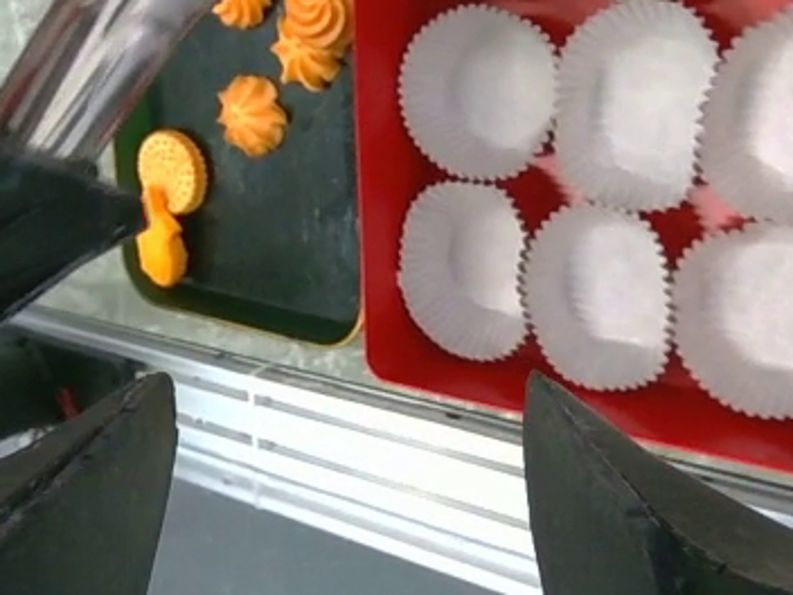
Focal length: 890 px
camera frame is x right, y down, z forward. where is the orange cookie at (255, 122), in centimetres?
-6.3, -8.7, 46.7
